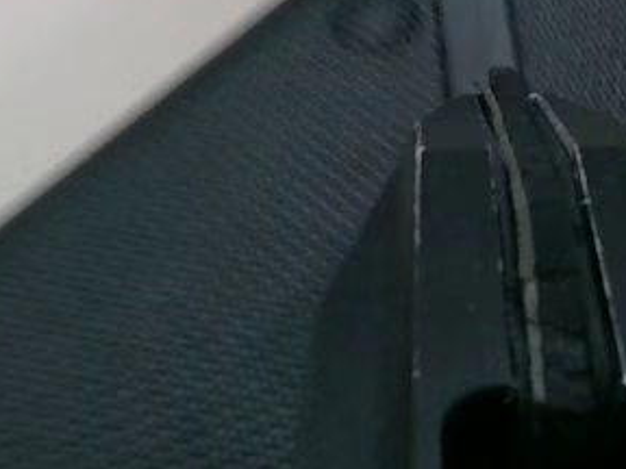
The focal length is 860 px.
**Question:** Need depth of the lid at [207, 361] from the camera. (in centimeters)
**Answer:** 10 centimeters

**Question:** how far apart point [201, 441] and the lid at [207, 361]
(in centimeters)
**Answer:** 1 centimeter

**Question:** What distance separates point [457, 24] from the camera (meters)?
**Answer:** 0.12 meters

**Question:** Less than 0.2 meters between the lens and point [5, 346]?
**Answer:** Yep

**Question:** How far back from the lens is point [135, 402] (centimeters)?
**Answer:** 10 centimeters

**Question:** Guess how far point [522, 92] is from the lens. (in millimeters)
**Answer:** 92 millimeters

